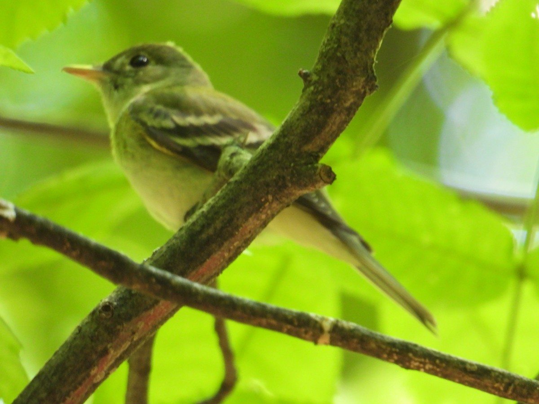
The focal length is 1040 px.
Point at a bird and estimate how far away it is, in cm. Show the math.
Position in the image: (192, 147)
Endpoints: (68, 66), (435, 322)
Size in pixels = sqrt((435 - 68)^2 + (322 - 66)^2) = 447 px
Real size ≈ 13.0 cm
Distance = focal length * real size / size in pixels = 1040 * 13.0 / 447 = 30.2 cm
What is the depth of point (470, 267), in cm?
24.7
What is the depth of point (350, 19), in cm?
19.4
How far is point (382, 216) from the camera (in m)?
0.254
